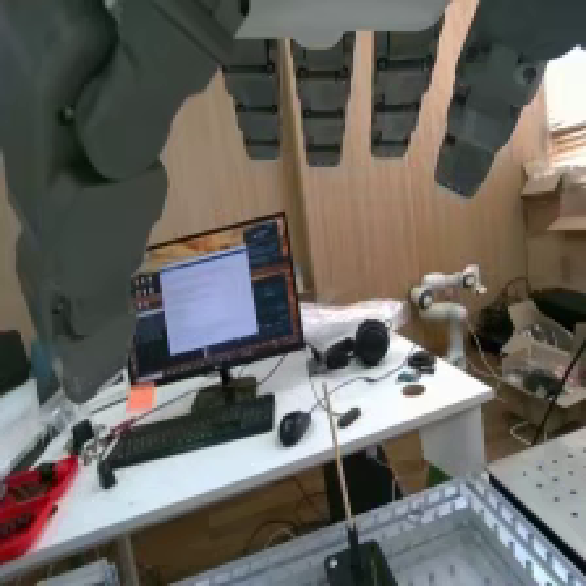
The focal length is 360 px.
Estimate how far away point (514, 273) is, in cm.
295.6
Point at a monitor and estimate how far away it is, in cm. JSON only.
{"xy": [218, 299], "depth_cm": 108.0}
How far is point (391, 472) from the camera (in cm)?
108.3
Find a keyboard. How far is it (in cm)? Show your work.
Location: (215, 425)
Endpoints: (114, 450), (274, 412)
Apparent span = sqrt((274 - 114)^2 + (450 - 412)^2) = 164 px
Real span ≈ 42.9 cm
Distance = focal length * real span / apparent span = 360 * 42.9 / 164 = 94.2 cm
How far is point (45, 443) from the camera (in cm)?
121.2
